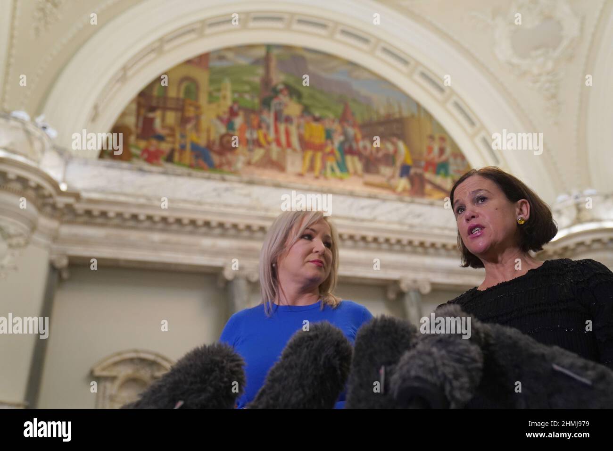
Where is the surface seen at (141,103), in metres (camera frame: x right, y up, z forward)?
(-3.90, 2.88, 13.56)

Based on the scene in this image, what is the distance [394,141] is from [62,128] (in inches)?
327

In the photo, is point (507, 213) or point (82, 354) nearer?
point (507, 213)

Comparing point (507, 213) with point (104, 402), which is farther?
point (104, 402)

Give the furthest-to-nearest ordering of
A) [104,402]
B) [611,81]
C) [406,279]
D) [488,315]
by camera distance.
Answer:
[611,81] → [406,279] → [104,402] → [488,315]

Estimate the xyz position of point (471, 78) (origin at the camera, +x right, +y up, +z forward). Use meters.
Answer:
(4.47, 3.99, 15.56)

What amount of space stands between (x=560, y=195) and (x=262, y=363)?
14.3 metres

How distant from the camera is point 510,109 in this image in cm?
1558

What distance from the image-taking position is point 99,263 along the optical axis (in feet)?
36.2

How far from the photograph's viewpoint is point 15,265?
9461 mm

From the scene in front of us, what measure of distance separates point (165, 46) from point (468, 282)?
9.04 m

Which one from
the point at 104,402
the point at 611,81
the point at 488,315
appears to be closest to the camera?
the point at 488,315

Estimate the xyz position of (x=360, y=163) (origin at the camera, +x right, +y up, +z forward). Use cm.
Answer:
(140, 160, 1483)

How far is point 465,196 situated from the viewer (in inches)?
83.7

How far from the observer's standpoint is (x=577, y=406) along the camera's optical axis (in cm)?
99

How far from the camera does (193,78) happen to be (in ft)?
46.3

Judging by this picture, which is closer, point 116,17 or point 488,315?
point 488,315

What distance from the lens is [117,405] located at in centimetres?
1066

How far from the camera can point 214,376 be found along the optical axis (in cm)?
116

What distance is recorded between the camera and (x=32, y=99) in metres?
11.8

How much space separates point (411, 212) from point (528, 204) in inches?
445

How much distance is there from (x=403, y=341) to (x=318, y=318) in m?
1.21

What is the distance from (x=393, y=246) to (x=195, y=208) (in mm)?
4385
